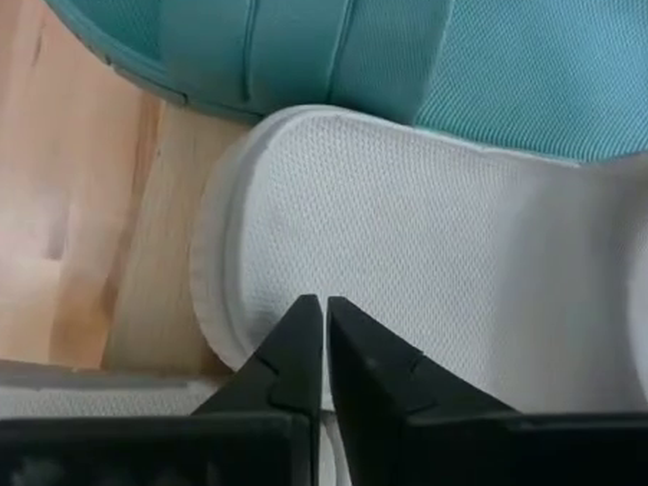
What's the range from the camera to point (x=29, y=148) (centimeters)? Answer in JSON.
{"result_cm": 26.5}
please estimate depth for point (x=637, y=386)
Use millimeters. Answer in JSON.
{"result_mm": 161}
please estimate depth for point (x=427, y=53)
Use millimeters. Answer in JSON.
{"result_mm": 132}
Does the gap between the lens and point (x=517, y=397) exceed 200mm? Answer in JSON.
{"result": false}
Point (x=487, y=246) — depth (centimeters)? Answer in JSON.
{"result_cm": 15.3}
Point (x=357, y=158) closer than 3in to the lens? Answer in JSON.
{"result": false}
